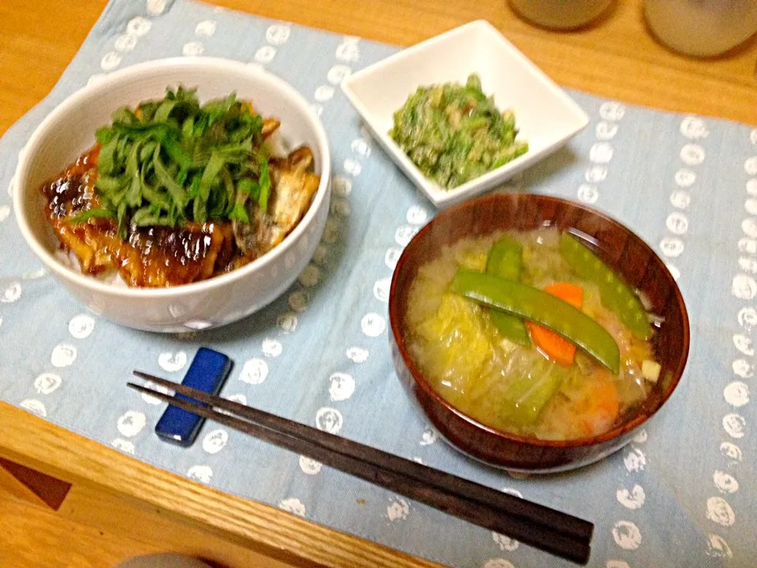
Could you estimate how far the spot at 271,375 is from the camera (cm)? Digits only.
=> 36.5
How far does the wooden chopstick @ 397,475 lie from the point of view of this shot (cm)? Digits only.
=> 31.2
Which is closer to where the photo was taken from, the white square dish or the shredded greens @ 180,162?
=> shredded greens
